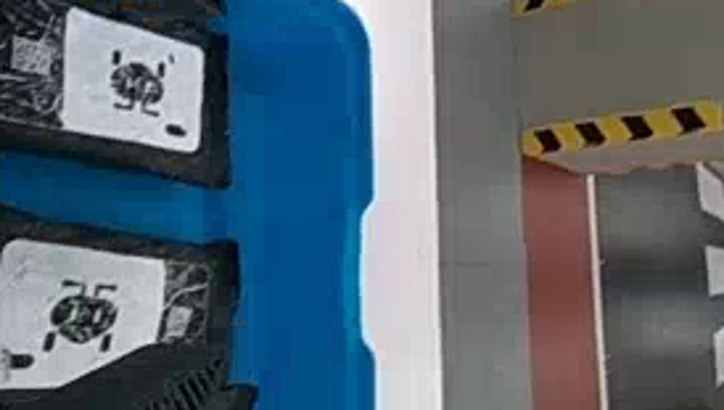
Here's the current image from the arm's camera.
Find how much deeper pixel (543, 395) is than pixel (397, 347) in this image.
Answer: Approximately 1.93m.
Please report the distance between the lens and pixel (529, 38).
Answer: Approximately 2.40m.
Between pixel (701, 236) and pixel (447, 64), which is nearer the lens?
Answer: Pixel (447, 64).
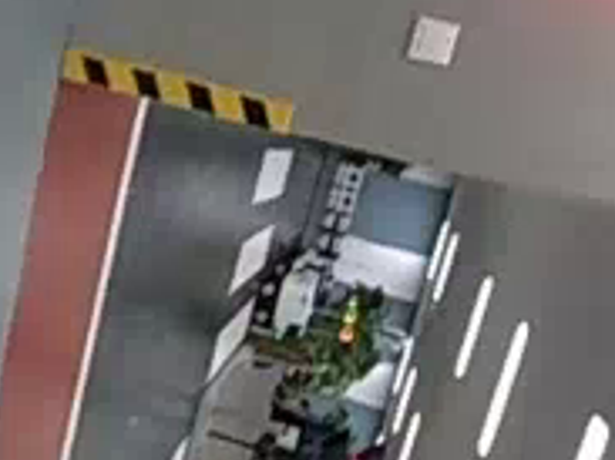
Find how much deeper pixel (297, 172) is than pixel (576, 182) in this image.
Answer: Approximately 7.51m.
Please report the distance between the lens and pixel (55, 132).
Answer: Approximately 2.66m.
Between pixel (213, 320) and pixel (267, 401), which is nearer the lens?
Answer: Pixel (213, 320).
